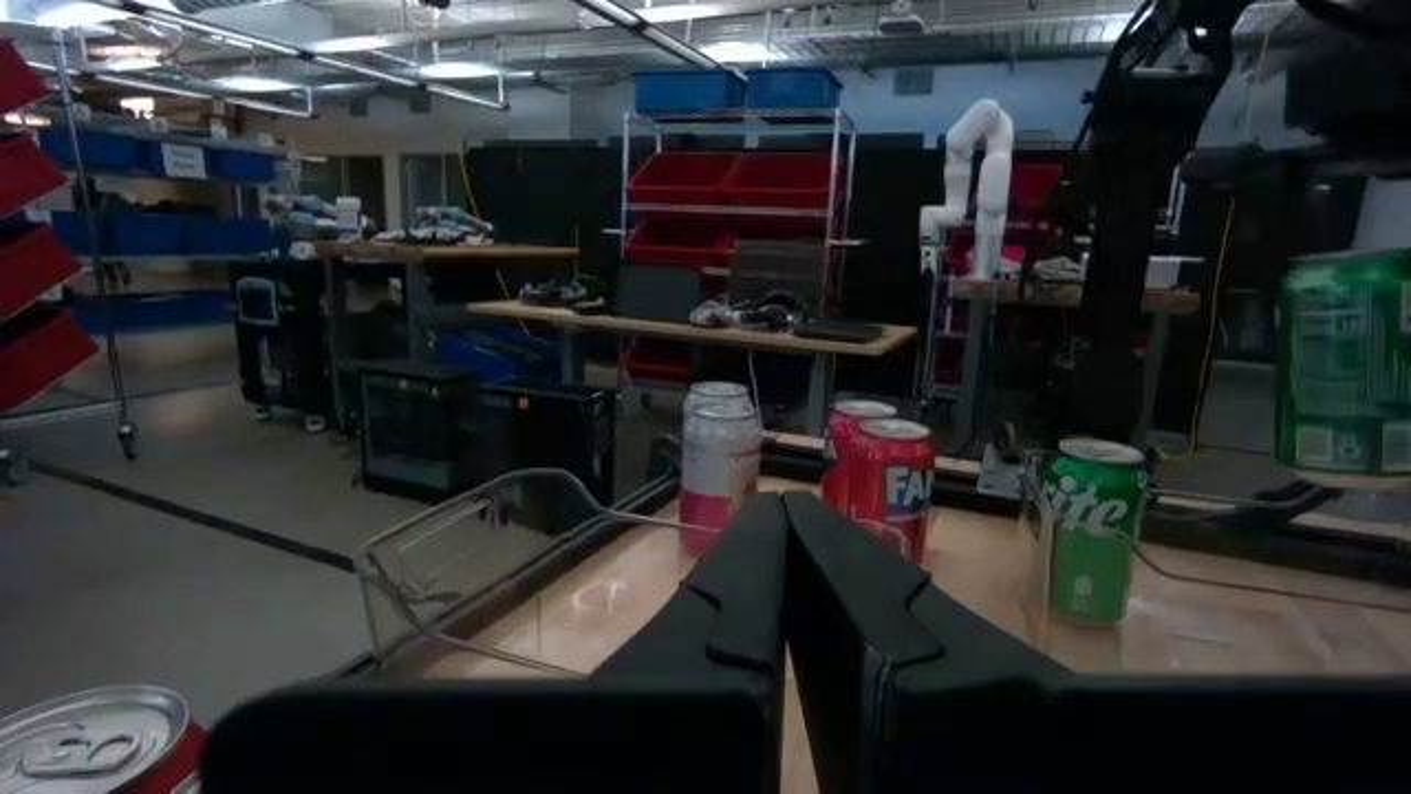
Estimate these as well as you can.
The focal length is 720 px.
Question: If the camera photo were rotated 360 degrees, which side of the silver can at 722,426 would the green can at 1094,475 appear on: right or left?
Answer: right

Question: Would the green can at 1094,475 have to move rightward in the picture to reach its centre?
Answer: no

